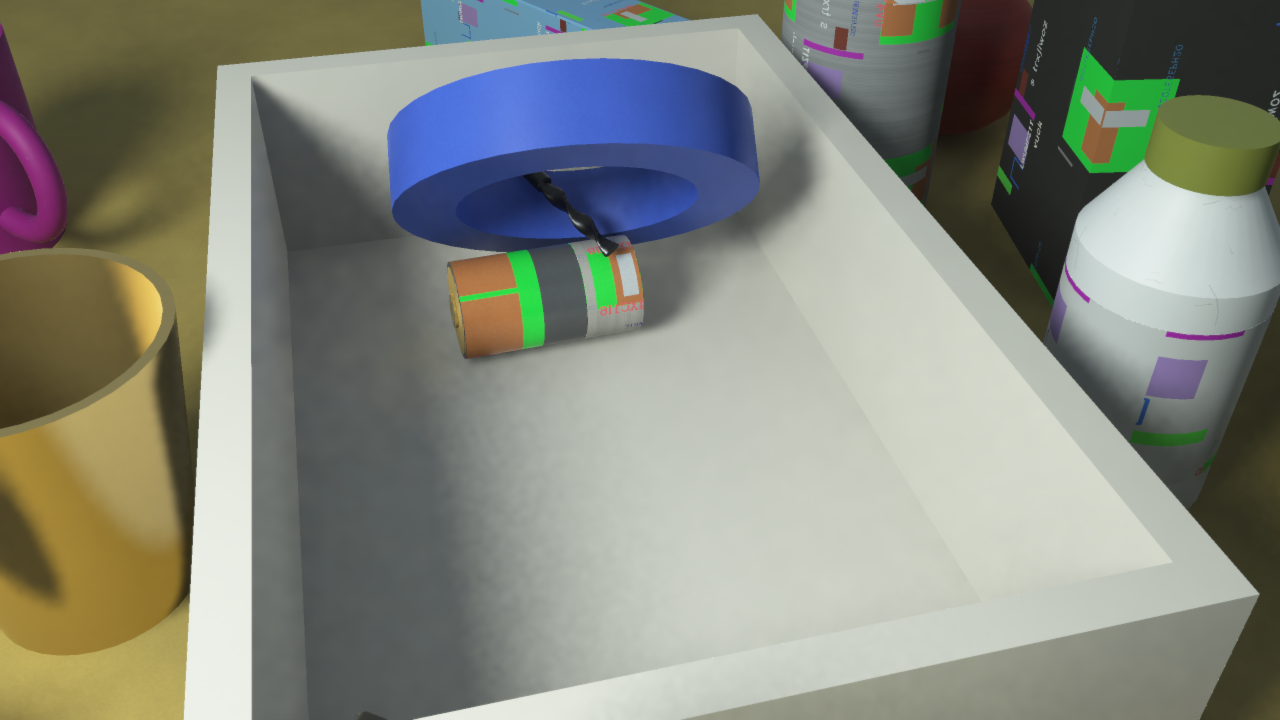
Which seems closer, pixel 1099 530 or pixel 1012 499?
pixel 1099 530

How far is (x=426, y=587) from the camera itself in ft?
1.070

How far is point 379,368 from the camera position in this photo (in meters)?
0.402

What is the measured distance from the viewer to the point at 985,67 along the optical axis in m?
0.498

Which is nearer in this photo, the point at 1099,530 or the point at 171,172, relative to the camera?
the point at 1099,530

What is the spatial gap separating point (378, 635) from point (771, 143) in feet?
0.737

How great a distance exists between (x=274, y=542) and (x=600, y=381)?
0.143 m

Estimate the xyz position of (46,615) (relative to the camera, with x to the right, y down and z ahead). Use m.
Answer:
(-0.147, 0.064, 0.298)

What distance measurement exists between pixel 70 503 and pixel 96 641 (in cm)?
5.4

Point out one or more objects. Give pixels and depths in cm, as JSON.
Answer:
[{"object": "cup", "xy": [93, 455], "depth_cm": 27.0}, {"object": "battery", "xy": [544, 296], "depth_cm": 39.1}]

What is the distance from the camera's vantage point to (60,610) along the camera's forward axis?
29.7cm

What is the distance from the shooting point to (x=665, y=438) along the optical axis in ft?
1.230

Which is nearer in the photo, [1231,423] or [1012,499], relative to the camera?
[1012,499]

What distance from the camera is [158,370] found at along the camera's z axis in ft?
0.916

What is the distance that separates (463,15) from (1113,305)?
368 millimetres

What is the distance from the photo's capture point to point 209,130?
1.785 ft

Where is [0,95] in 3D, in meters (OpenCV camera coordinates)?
(-0.228, -0.094, 0.427)

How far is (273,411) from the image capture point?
321 millimetres
